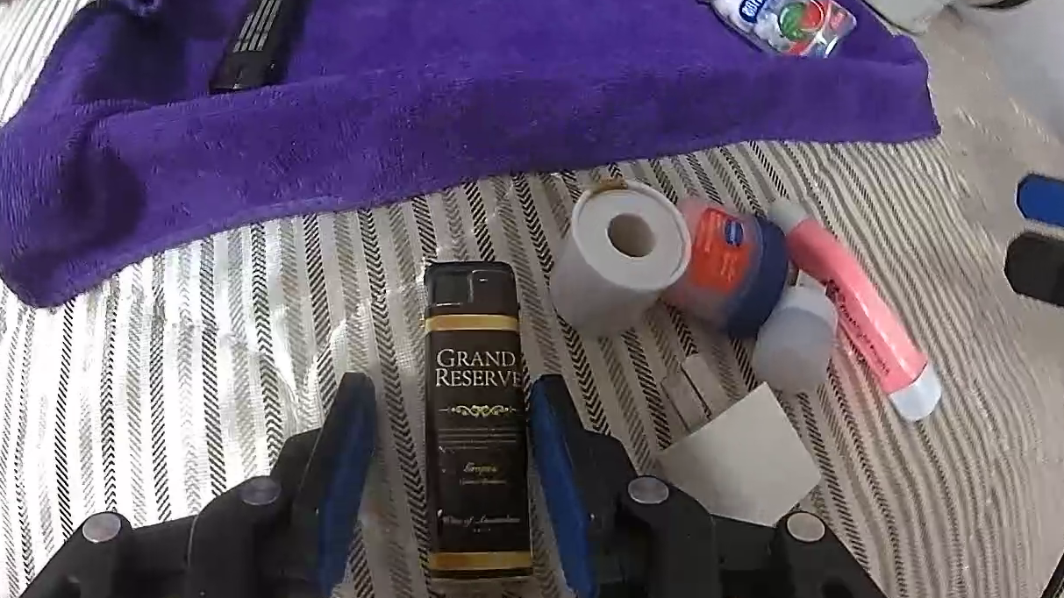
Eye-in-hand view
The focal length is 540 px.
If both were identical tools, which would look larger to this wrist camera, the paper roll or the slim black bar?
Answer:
the paper roll
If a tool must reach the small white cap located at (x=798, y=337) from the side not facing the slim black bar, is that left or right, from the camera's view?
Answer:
right
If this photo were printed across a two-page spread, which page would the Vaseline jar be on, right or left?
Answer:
right
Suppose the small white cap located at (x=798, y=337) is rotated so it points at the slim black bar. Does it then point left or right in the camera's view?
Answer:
left
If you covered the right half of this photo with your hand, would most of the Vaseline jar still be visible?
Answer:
no
